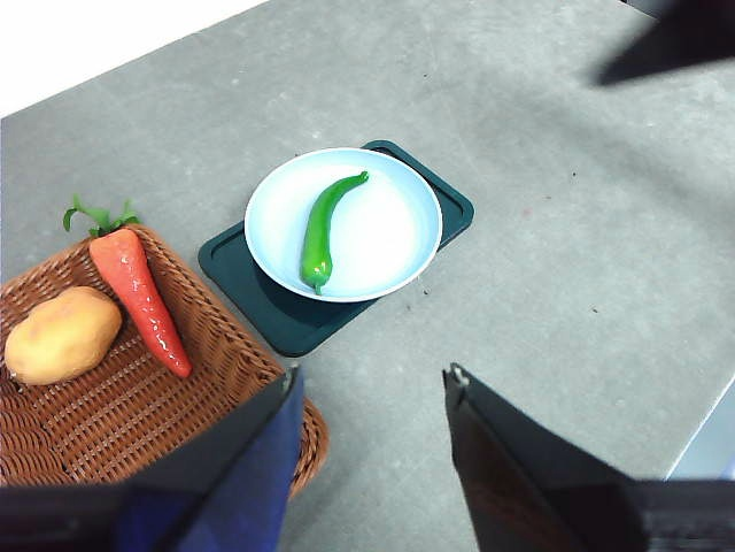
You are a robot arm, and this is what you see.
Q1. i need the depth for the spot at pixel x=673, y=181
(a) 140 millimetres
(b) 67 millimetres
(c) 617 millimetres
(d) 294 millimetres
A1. c

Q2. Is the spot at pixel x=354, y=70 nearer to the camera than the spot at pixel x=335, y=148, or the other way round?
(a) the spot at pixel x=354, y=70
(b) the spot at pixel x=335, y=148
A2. b

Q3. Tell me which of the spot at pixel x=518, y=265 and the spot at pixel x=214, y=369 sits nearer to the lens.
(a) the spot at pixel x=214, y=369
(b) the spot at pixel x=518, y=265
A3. a

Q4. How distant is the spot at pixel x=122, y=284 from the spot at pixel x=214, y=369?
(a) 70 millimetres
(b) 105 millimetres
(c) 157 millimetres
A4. b

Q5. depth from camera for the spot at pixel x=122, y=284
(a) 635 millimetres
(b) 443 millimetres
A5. b

